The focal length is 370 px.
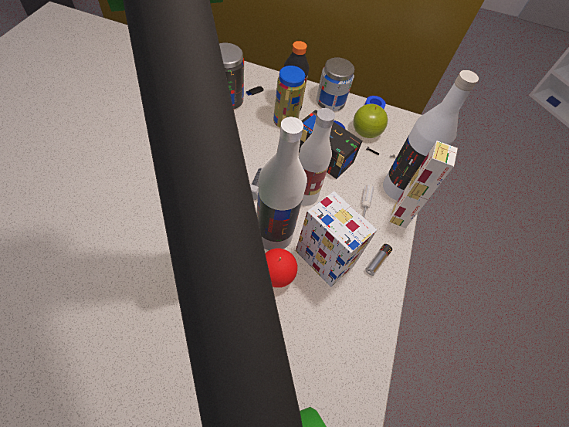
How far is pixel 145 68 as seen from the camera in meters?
0.270

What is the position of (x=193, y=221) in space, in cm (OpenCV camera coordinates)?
(-6.2, 0.5, 24.9)

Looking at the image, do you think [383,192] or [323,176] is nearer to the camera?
[323,176]

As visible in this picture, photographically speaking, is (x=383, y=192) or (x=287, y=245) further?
(x=383, y=192)

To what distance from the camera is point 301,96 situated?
824mm

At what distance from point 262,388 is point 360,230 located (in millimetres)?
387

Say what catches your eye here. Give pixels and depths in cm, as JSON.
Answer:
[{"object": "battery", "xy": [378, 259], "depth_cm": 71.0}, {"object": "box", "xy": [424, 183], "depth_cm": 65.9}, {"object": "bottle", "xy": [428, 134], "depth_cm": 65.8}]

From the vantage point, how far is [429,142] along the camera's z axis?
0.664 metres

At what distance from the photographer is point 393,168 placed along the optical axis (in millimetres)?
778

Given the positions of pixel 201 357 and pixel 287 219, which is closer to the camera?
pixel 201 357

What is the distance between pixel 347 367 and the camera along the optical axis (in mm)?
620

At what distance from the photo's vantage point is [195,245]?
24.7cm

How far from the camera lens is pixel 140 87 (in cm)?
28.4

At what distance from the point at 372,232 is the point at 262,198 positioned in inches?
7.24

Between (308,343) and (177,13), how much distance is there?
0.534 metres

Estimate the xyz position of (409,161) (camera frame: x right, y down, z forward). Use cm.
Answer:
(24.5, -10.1, 72.1)

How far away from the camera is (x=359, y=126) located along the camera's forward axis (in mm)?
867

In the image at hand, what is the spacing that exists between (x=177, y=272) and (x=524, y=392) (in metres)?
1.428
